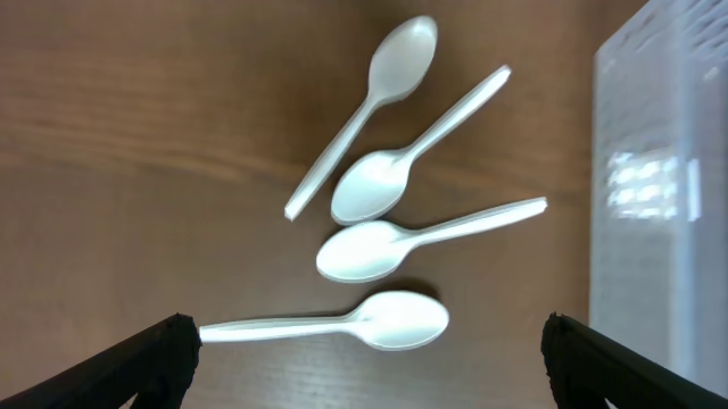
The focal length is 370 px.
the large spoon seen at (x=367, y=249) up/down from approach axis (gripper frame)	0.07 m down.
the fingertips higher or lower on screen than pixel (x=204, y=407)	Higher.
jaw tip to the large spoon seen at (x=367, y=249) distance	0.16 m.
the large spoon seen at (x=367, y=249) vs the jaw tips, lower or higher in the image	Higher.
